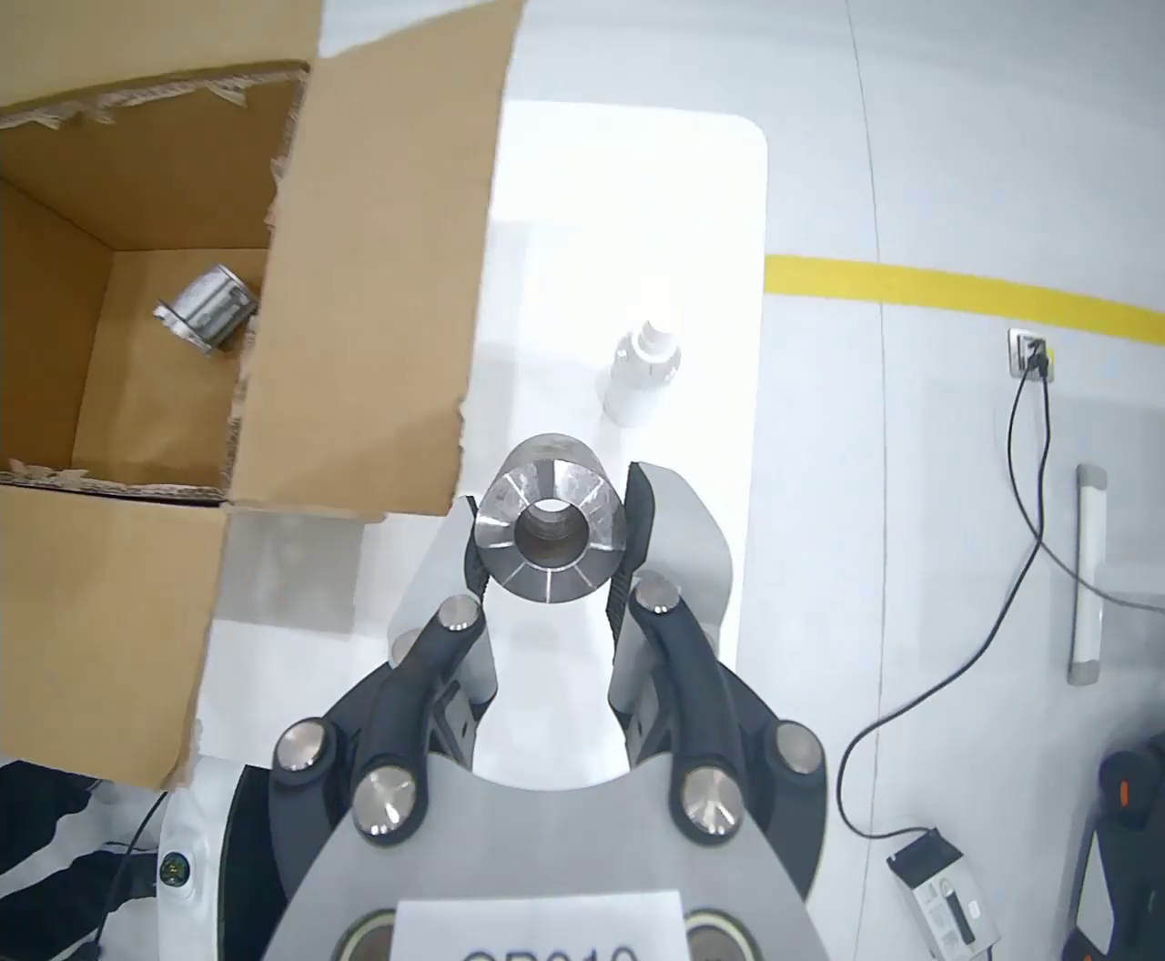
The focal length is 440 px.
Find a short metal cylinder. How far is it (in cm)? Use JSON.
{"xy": [216, 301], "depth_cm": 32.4}
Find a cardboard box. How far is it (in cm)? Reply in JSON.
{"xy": [143, 178], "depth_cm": 29.1}
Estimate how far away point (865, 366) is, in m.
0.911
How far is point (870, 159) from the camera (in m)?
1.000
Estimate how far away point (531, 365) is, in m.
0.362
